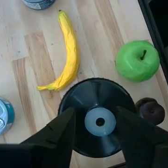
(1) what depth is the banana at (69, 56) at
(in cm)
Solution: Its depth is about 30.1 centimetres.
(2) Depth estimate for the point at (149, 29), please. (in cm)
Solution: It's about 34.2 centimetres away.
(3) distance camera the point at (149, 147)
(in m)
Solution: Depth: 0.062 metres.
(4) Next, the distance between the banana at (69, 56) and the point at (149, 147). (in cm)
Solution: I'd say 25.9 centimetres.
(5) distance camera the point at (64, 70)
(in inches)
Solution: Depth: 11.9 inches.
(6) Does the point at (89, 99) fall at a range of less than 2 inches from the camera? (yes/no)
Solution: no
